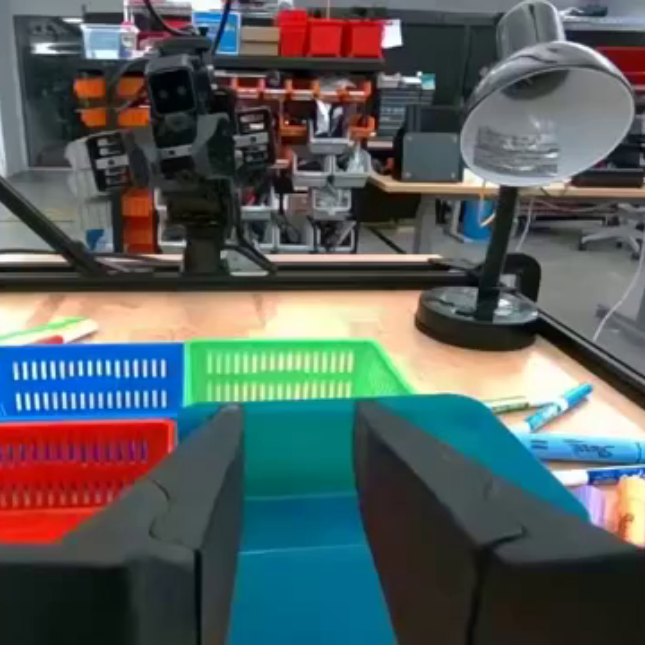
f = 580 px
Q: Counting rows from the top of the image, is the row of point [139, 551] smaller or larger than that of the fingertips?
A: Larger
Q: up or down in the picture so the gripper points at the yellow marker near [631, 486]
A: Down
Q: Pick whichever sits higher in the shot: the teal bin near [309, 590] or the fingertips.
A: The fingertips
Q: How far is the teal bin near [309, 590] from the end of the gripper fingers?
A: ~16.0cm
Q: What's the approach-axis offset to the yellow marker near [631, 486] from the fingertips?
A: ~20.4cm
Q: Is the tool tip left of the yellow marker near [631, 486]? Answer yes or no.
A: Yes
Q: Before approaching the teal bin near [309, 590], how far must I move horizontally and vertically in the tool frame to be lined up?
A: 1.9cm right and 13.1cm down
